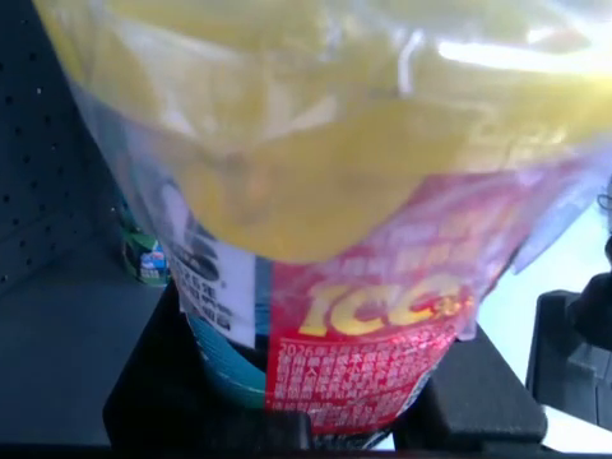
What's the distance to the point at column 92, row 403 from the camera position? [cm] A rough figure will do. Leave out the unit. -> 31
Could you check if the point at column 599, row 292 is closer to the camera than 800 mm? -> yes
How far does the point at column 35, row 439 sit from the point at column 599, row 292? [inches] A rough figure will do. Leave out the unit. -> 24
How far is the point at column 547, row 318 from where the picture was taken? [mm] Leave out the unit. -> 592
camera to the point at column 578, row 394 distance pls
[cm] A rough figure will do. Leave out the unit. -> 50
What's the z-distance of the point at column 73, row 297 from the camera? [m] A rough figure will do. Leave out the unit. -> 0.36
